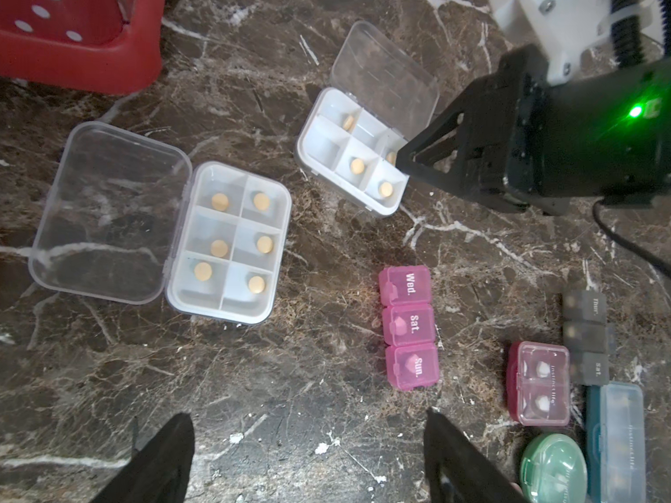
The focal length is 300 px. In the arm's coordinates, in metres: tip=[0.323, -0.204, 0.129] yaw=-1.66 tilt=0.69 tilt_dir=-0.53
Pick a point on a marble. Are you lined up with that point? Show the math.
Marble: pixel (25, 407)
Where the gripper would land if it went straight down: (251, 367)
Gap right in the image ≈ -0.126 m
Gap up in the image ≈ -0.013 m
Image right, in the arm's axes = (cos(yaw), sin(yaw)) = (cos(-1.66), sin(-1.66)) = (-0.089, -0.996)
Image up, in the arm's axes = (-sin(yaw), cos(yaw)) = (0.996, -0.089)
Move = gap right × image right + gap up × image up = -0.126 × (-0.089, -0.996) + (-0.013) × (0.996, -0.089) = (-0.002, 0.127) m
Target = tip + move = (0.323, -0.204) + (-0.002, 0.127) = (0.321, -0.077) m
Length of the move = √((-0.002)² + 0.127²) = 0.127 m
Lined up (within 0.02 m)? 0.127 ≥ 0.02, so no
